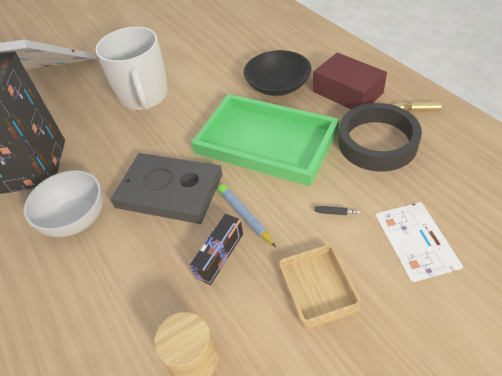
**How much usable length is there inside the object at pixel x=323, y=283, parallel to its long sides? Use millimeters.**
64

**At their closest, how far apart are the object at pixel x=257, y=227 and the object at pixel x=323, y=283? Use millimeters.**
20

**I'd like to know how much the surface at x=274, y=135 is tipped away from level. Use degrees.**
0

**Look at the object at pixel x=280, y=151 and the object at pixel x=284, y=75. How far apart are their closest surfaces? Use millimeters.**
16

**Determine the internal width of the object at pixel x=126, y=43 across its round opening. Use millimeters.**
78

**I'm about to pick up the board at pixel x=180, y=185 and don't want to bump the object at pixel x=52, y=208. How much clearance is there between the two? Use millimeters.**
7

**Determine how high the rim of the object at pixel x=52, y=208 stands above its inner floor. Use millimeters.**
31

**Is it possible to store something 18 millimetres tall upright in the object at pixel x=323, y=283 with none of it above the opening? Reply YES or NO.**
NO

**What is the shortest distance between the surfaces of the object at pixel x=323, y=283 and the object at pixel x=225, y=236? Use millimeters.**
54

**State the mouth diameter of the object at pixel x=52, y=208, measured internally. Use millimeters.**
80

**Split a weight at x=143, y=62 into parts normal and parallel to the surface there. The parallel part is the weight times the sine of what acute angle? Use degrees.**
90

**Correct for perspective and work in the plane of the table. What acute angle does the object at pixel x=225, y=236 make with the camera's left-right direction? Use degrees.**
62

